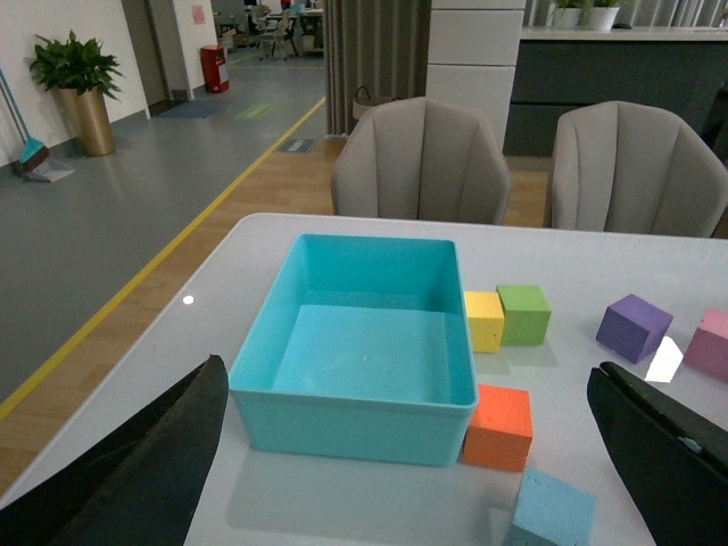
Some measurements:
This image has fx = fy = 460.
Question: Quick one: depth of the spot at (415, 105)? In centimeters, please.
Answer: The spot at (415, 105) sits about 100.2 cm away.

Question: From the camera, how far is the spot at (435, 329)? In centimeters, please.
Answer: That's 63.6 cm.

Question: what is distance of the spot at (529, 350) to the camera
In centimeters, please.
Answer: I'd say 60.7 cm.

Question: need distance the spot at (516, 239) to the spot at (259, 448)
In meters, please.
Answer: My estimate is 0.675 m.

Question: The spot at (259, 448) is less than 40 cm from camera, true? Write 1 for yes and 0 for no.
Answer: 0

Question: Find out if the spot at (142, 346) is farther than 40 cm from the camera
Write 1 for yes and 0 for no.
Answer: 1

